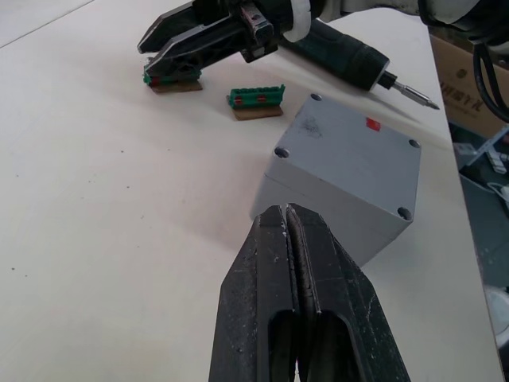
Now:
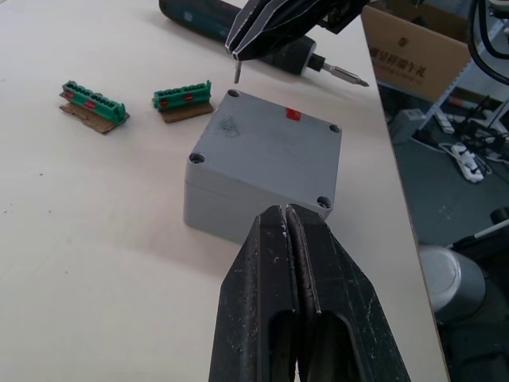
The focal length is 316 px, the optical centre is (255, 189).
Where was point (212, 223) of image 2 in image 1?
hidden
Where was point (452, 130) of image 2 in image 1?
[503, 171]
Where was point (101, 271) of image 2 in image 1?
[170, 250]
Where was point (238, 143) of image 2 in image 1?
[320, 144]
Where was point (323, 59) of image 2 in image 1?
[395, 77]
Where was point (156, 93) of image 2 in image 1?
[233, 90]
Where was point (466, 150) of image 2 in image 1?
out of view
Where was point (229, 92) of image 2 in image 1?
[312, 95]
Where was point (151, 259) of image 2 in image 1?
[217, 247]
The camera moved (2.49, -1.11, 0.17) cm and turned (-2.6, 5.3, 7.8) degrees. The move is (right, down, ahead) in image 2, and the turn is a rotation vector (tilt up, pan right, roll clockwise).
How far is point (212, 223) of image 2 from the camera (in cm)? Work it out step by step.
In image 1: hidden, so can't triangulate
Depth by eye ≈ 18.8 cm
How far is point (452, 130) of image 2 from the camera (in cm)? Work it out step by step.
In image 1: (503, 171)
Lens distortion: small
Without the rotation = (503, 171) rotated by (2.6, -5.3, -7.8) degrees = (455, 129)
Parallax in x = 455 - 452 = 3 px, too small to triangulate
Depth by eye ≈ 158.4 cm
